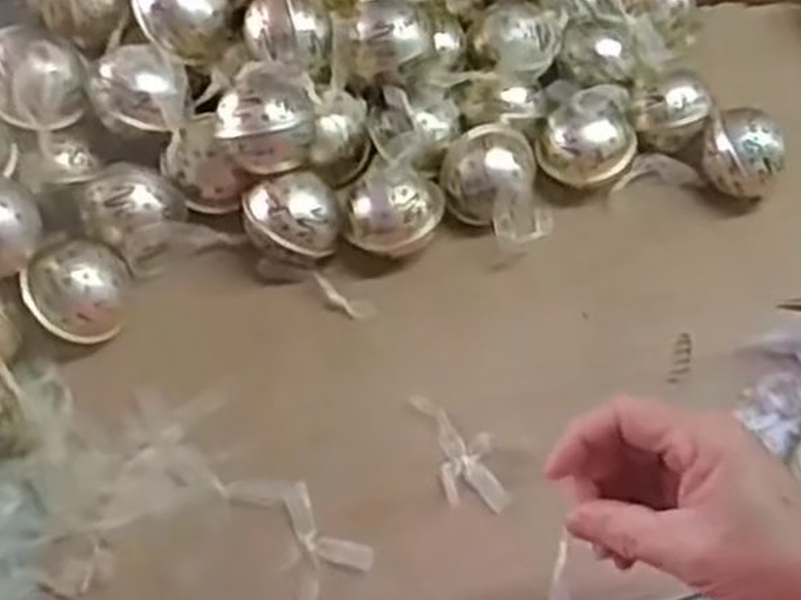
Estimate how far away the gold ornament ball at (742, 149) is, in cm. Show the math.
Endpoints: (742, 107), (742, 201)
Real size ≈ 5.8 cm
Size in the image = 201 − 107 = 94 px
Focal length ≈ 1050 px
Depth = focal length × real size ÷ size in the image = 1050 × 5.8 ÷ 94 = 64.8 cm
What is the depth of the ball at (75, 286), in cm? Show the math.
Endpoints: (18, 287), (132, 287)
Real size ≈ 6.2 cm
Size in the image = 132 − 18 = 114 px
Depth = focal length × real size ÷ size in the image = 1050 × 6.2 ÷ 114 = 57.1 cm
